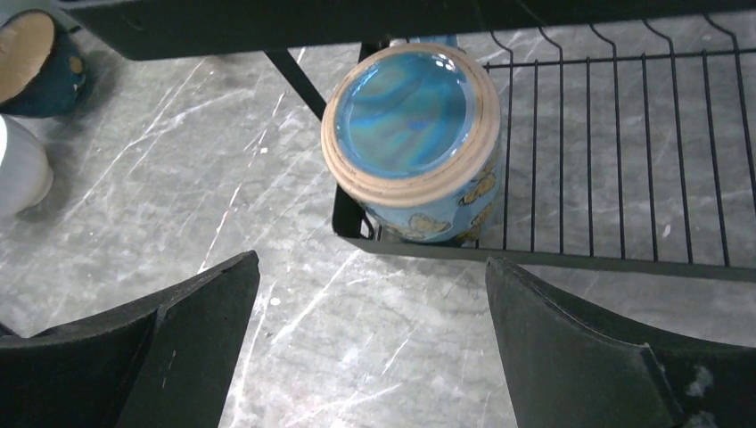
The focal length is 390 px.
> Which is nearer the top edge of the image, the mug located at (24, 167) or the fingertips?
The mug located at (24, 167)
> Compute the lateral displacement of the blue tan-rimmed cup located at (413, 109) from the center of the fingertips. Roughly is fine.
2 centimeters to the right
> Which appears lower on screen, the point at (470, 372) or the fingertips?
The point at (470, 372)
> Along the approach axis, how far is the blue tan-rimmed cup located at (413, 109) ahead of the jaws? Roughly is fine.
About 6 centimeters
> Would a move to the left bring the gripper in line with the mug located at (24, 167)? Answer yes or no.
Yes
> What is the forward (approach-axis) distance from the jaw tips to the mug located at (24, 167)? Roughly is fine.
About 20 centimeters
